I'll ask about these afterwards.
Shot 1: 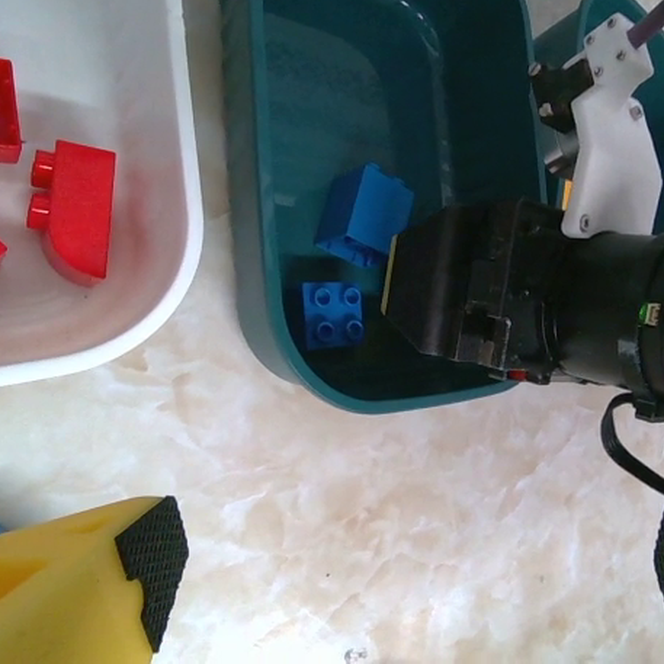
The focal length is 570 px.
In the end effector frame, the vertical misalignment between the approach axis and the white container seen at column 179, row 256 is 0.007 m up.
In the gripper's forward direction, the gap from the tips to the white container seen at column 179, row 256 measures 0.113 m.
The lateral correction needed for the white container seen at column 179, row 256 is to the left.
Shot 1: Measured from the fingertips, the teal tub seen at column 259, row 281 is 0.155 m away.
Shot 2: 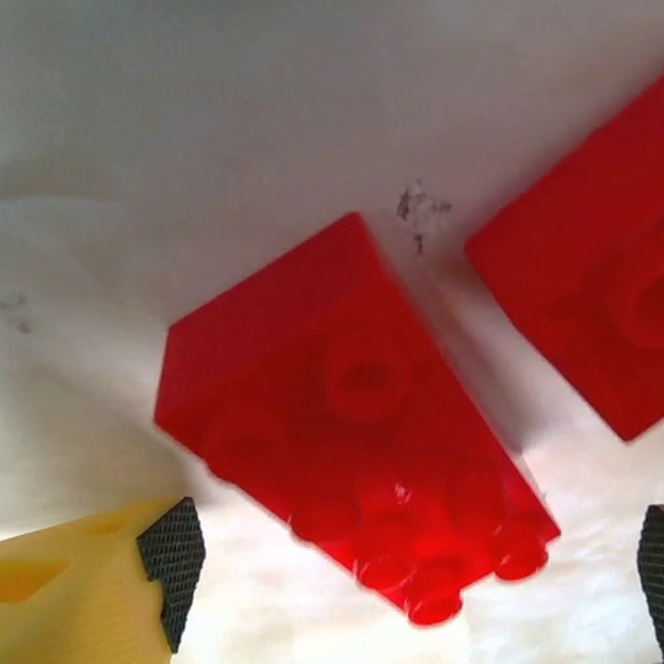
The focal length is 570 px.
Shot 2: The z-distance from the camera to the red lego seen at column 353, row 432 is 0.072 m.
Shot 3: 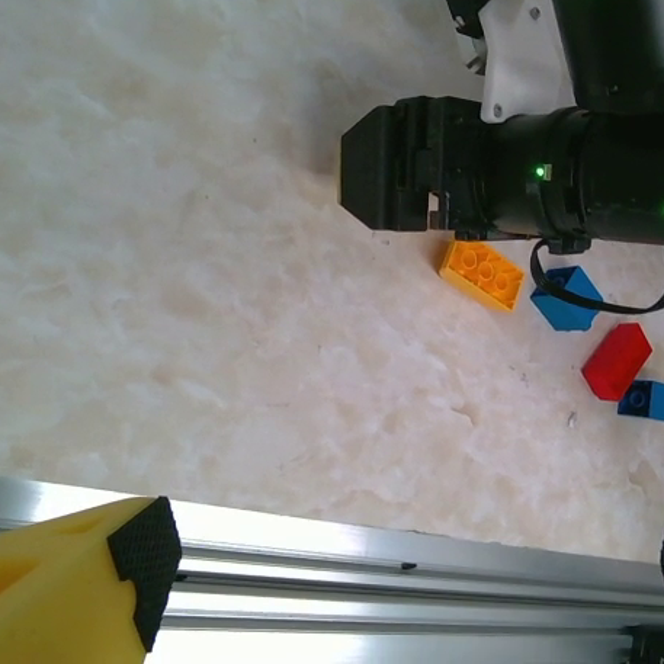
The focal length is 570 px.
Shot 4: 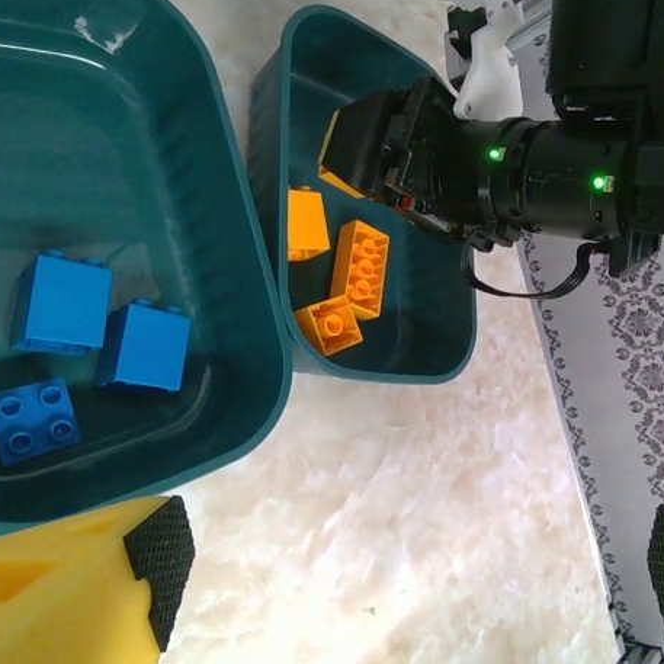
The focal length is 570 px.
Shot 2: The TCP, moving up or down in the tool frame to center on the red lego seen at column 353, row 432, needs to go 0.028 m up.
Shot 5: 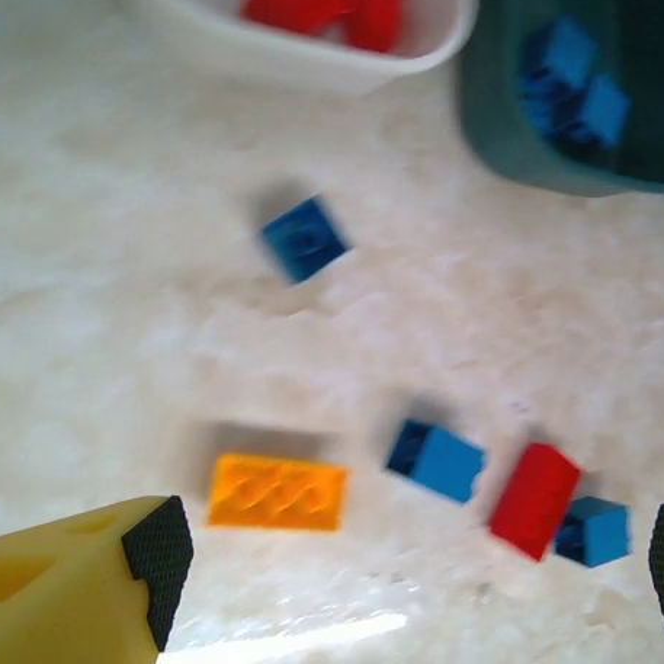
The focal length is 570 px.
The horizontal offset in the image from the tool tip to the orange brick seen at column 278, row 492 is 0.066 m to the left.
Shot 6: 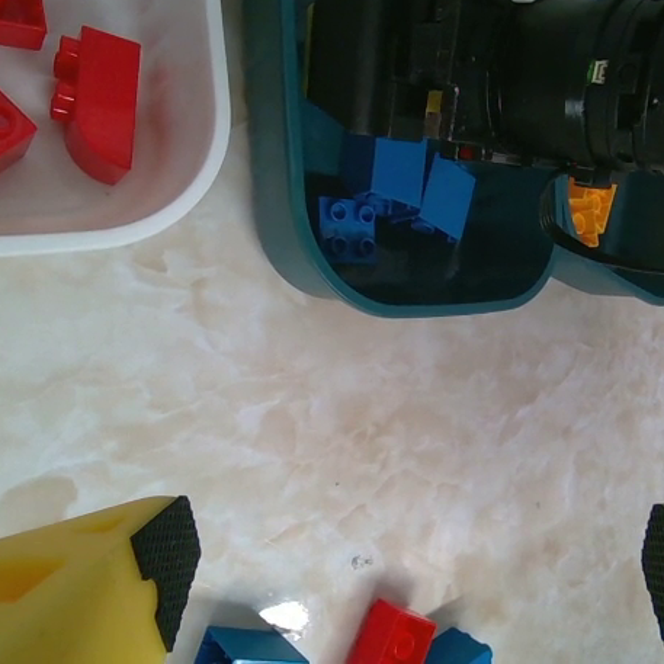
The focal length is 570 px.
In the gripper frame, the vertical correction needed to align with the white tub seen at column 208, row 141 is 0.041 m up.
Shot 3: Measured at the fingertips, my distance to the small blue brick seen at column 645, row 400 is 0.430 m.
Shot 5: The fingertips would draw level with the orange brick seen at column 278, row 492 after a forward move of 0.135 m.
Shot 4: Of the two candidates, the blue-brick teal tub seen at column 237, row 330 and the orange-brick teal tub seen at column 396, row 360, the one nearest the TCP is the blue-brick teal tub.
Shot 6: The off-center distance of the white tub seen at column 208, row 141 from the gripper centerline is 0.073 m to the left.
